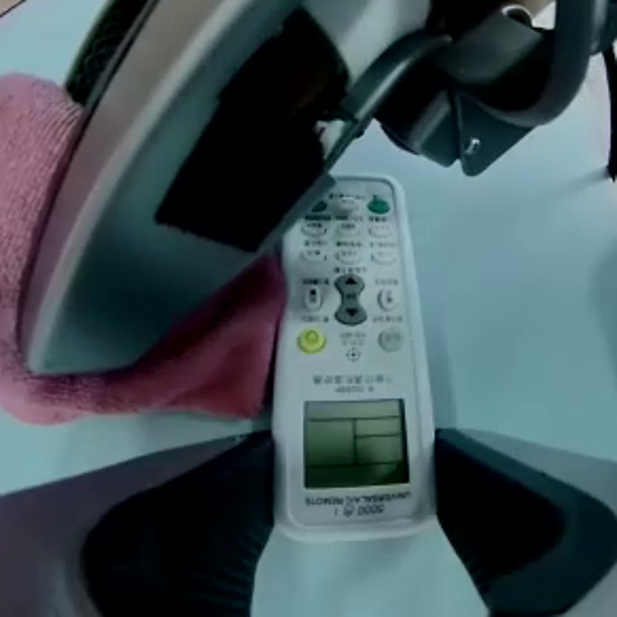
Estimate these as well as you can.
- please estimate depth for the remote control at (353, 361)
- 77 mm.
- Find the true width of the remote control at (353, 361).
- About 36 mm.
